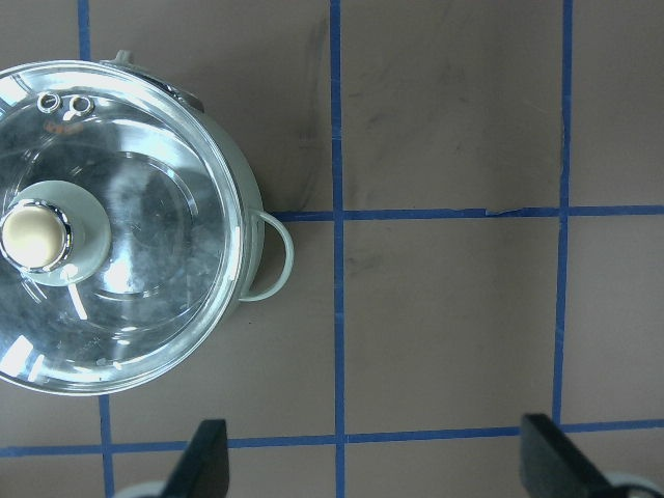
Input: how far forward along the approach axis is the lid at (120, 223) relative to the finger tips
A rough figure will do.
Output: 0.23 m
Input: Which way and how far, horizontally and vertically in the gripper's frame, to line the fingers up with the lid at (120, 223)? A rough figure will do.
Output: Left: 0.18 m, up: 0.06 m
